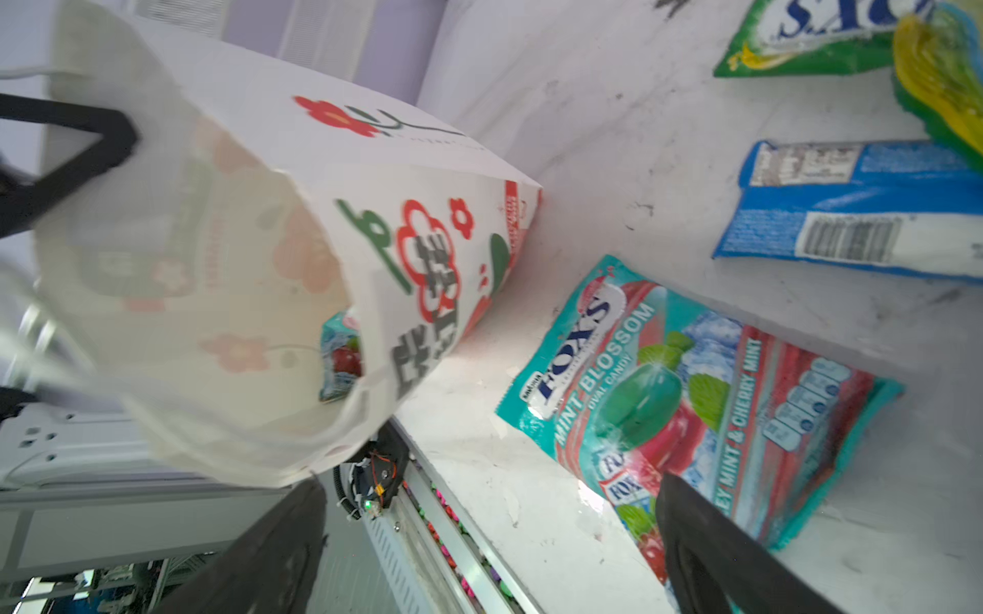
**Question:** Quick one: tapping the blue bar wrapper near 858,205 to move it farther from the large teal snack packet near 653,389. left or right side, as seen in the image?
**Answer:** Left

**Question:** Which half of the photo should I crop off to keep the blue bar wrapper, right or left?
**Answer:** Left

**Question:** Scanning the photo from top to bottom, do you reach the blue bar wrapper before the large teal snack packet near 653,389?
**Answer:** Yes

